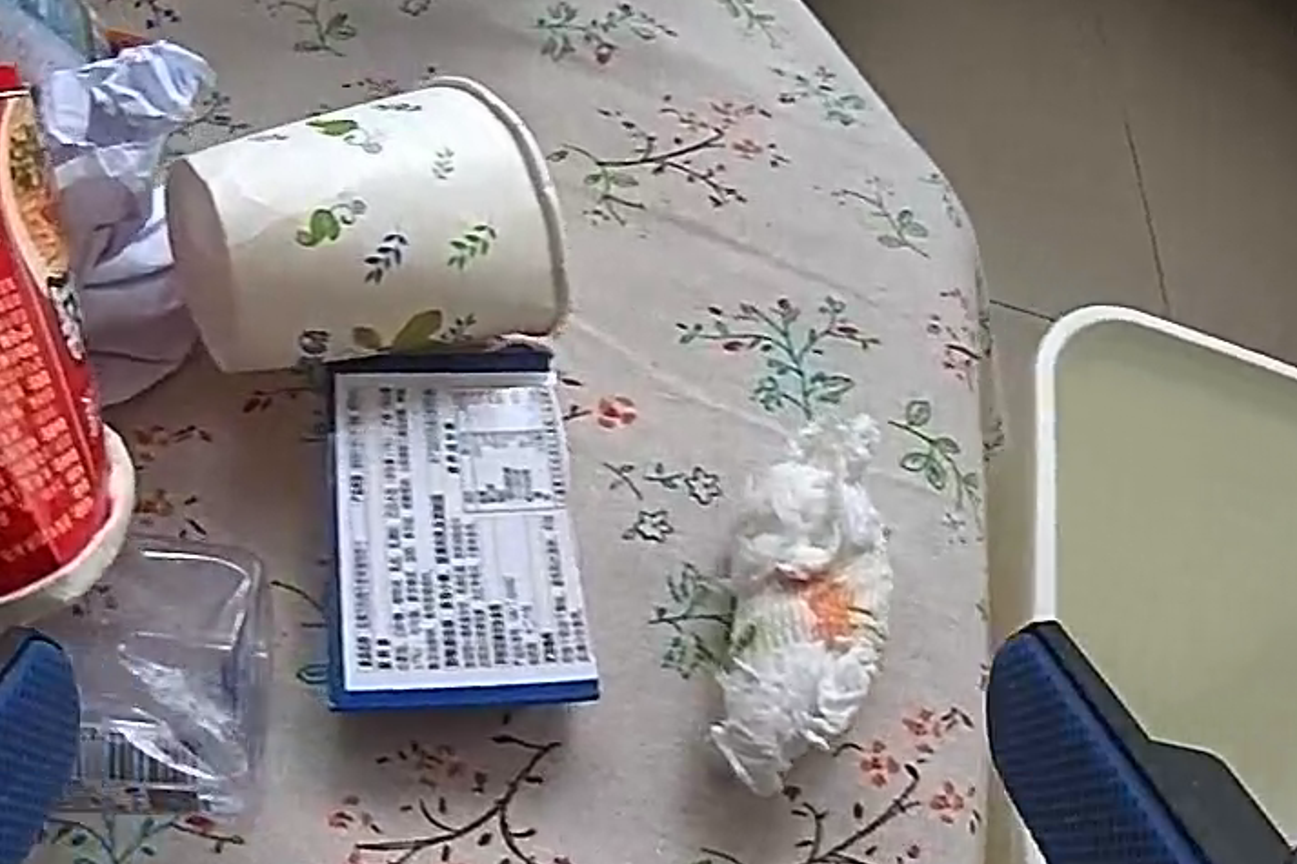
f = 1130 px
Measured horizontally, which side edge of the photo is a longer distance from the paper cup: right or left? right
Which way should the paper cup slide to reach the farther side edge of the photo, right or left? right
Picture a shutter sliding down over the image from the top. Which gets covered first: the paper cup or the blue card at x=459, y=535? the paper cup
